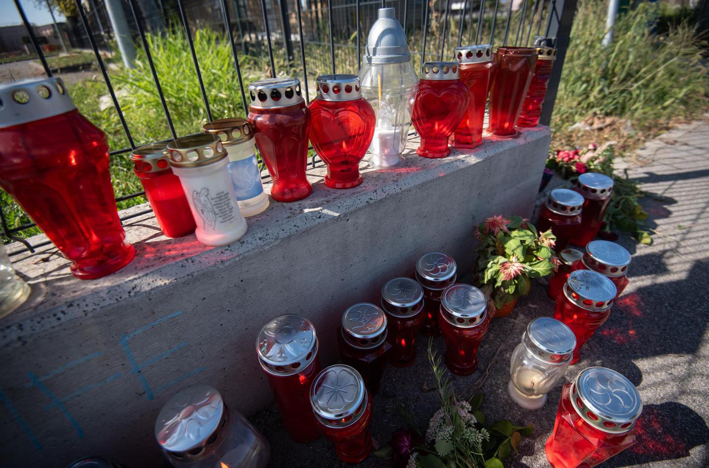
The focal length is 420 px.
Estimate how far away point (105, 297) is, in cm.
53.1
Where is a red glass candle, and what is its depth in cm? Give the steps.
Location: (291, 372)
Opposite edges: (283, 315), (301, 441)
Apparent size = sqrt((301 - 283)**2 + (441 - 315)**2) = 127 px
Physical size ~ 18.5 cm
Distance from the camera = focal length * physical size / apparent size = 420 * 18.5 / 127 = 61.2 cm
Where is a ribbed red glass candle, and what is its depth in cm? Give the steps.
Location: (282, 134)
Opposite edges: (272, 79), (293, 201)
Apparent size = sqrt((293 - 272)**2 + (201 - 79)**2) = 124 px
Physical size ~ 18.5 cm
Distance from the camera = focal length * physical size / apparent size = 420 * 18.5 / 124 = 62.7 cm
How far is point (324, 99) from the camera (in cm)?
64.1
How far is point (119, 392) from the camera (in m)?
0.574
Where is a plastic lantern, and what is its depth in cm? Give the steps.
Location: (388, 89)
Opposite edges: (386, 8), (389, 168)
Apparent size = sqrt((389 - 386)**2 + (168 - 8)**2) = 160 px
Physical size ~ 30.4 cm
Distance from the camera = focal length * physical size / apparent size = 420 * 30.4 / 160 = 79.8 cm
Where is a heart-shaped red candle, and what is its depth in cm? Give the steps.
Location: (340, 128)
Opposite edges: (337, 74), (344, 187)
Apparent size = sqrt((344 - 337)**2 + (187 - 74)**2) = 113 px
Physical size ~ 18.2 cm
Distance from the camera = focal length * physical size / apparent size = 420 * 18.2 / 113 = 67.6 cm
